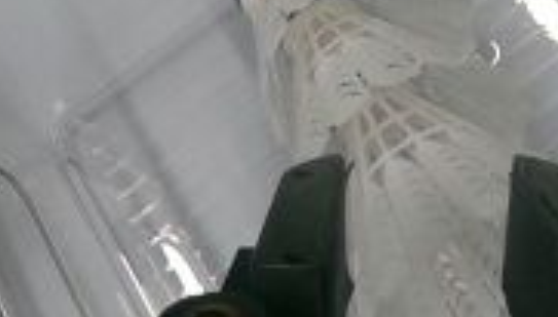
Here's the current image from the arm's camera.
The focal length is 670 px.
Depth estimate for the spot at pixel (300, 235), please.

Close to 84 millimeters.

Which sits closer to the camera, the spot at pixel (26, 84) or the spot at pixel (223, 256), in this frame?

Looks like the spot at pixel (223, 256).

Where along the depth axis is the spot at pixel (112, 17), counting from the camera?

Estimated at 259 millimeters.

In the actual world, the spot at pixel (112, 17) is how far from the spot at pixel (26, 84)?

Just about 40 millimeters.

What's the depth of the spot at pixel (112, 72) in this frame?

Close to 250 millimeters.

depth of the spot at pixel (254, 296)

It's about 77 millimeters away.

